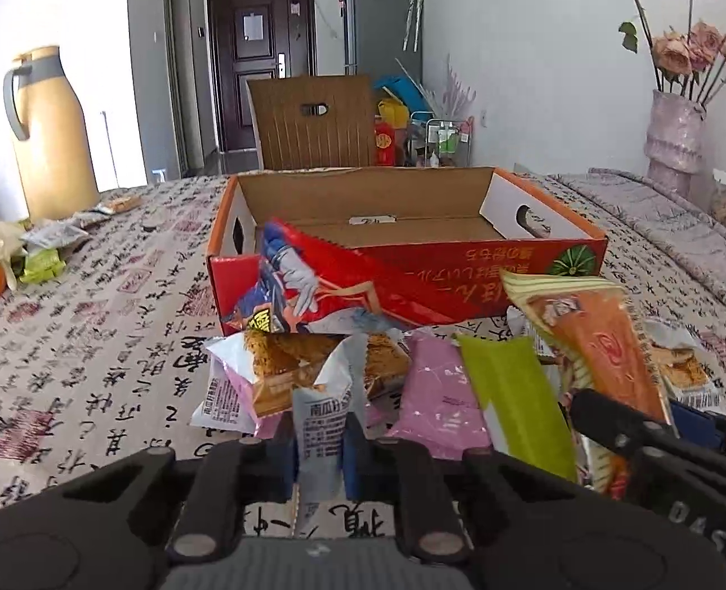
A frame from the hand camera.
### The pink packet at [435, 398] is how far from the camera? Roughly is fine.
about 22 centimeters

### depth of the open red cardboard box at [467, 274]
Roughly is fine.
about 30 centimeters

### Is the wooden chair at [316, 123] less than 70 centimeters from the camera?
no

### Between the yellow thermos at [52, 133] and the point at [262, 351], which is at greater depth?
the yellow thermos at [52, 133]

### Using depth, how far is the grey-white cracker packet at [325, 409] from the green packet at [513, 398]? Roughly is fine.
about 12 centimeters

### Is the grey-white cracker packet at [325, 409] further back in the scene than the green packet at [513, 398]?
no

